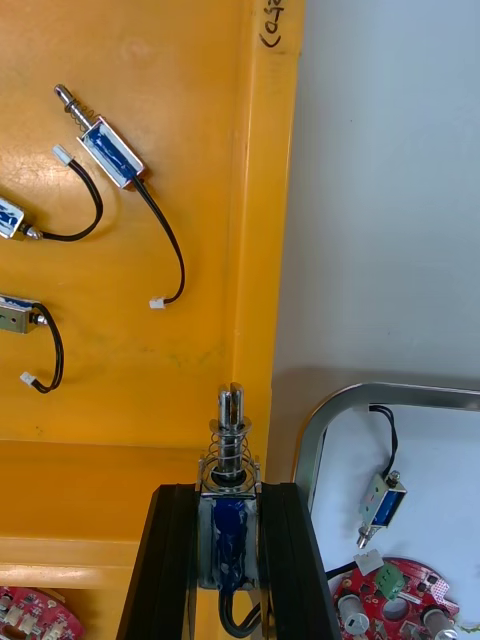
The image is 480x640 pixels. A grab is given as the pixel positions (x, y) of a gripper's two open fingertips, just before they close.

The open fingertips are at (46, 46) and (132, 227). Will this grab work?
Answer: No

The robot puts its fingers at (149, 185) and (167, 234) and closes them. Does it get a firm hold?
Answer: No

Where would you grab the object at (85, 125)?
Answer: [[136, 221], [181, 199]]

